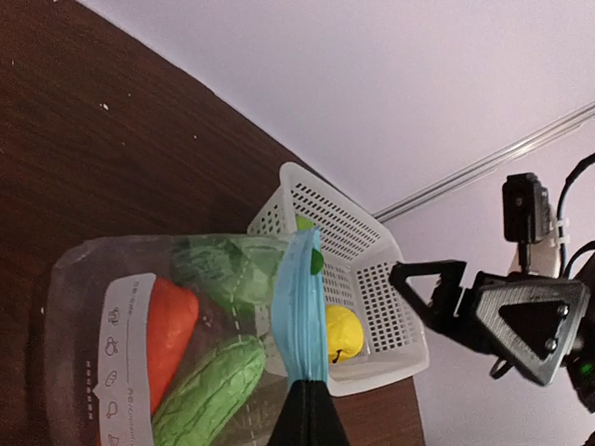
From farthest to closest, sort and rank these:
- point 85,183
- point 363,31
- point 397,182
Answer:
point 397,182, point 363,31, point 85,183

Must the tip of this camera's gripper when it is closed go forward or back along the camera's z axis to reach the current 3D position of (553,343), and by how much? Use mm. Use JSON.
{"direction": "forward", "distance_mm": 47}

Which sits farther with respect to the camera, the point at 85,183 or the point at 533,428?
the point at 533,428

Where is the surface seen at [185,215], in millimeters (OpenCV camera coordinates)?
(-136, -20, 337)

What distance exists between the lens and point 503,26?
44.7 cm

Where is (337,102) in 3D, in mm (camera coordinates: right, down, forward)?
(63, -259, 588)

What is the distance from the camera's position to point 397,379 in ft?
1.165

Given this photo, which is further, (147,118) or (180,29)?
(180,29)

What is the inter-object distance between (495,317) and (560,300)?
2.06 inches

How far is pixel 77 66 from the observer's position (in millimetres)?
268

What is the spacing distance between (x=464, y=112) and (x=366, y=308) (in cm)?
51.1

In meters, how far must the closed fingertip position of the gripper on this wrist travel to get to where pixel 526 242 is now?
0.209

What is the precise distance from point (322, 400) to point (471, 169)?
0.915 metres

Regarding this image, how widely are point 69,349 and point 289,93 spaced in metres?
0.535

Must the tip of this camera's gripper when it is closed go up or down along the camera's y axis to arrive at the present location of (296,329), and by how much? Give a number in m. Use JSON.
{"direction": "up", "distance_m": 0.022}

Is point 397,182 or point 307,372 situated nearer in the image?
point 307,372

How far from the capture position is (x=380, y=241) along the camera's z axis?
57.4 cm

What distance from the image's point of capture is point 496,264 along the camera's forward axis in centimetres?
70.7

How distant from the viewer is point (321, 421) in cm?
6.8

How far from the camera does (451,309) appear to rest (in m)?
0.248

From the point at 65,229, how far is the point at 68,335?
0.301 feet

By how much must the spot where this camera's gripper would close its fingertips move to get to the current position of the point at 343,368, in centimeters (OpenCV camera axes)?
(5.0, 12.8, 29.5)

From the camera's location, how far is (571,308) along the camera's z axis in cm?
13.9

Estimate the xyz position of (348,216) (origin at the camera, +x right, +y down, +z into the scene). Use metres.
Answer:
(0.067, -0.026, 0.491)

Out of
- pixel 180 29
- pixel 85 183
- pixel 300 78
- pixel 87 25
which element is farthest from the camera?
pixel 300 78

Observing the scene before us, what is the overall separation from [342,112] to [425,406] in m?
0.734

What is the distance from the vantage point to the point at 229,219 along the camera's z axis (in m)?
0.395
